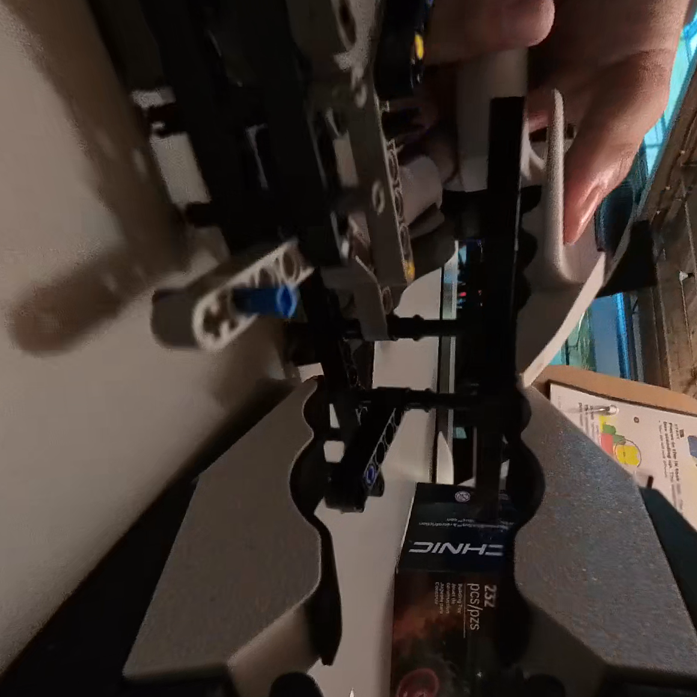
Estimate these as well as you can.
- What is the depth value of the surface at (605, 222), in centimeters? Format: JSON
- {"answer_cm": 16.4}
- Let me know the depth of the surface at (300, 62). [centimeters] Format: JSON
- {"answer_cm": 8.3}
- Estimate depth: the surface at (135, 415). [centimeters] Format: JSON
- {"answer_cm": 8.8}
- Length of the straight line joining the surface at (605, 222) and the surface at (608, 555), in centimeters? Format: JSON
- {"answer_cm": 13.1}
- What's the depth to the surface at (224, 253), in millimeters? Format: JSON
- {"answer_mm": 120}
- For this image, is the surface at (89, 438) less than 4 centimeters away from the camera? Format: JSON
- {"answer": false}
